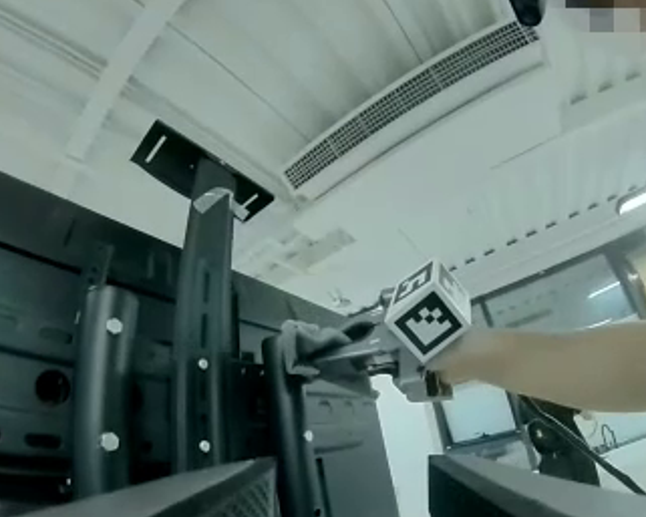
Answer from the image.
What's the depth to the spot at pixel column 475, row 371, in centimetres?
Approximately 29.5 cm.

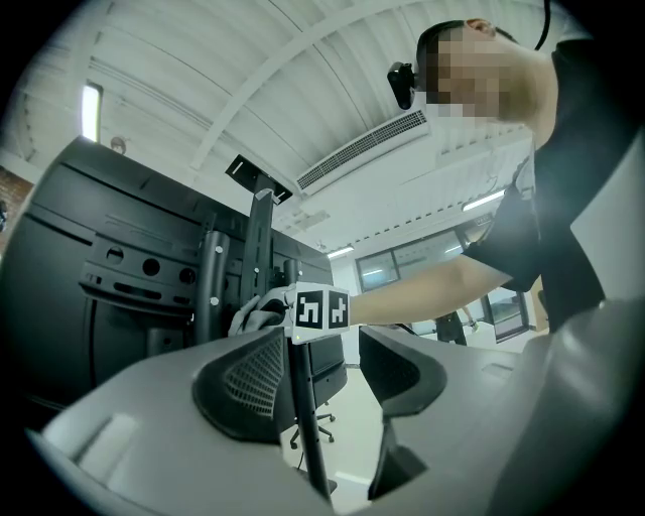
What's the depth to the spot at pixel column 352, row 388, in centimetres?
Approximately 205.9 cm.

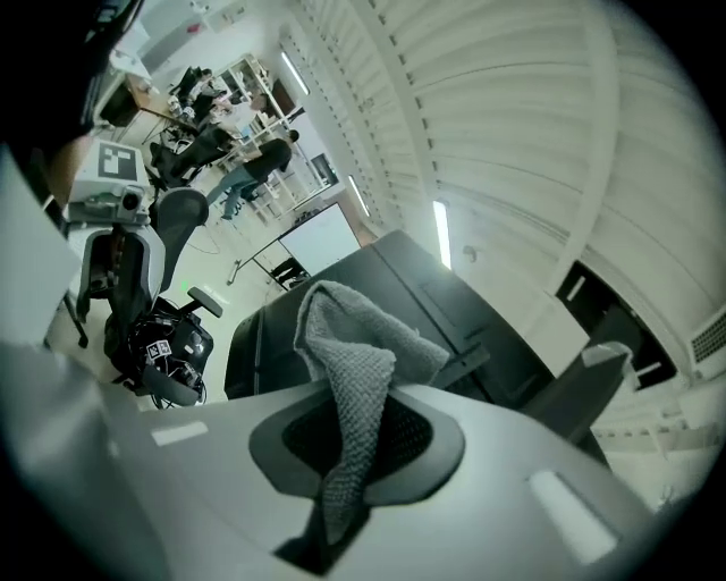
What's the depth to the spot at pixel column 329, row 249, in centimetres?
Approximately 235.6 cm.

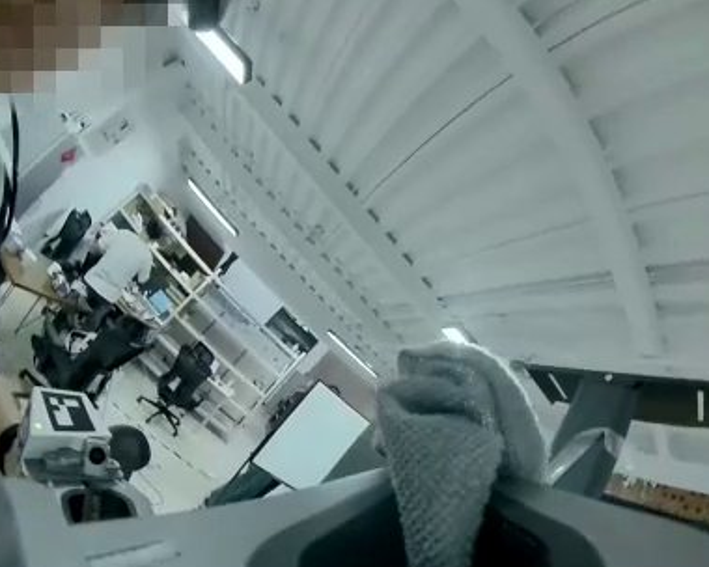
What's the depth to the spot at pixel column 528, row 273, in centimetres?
Approximately 154.6 cm.

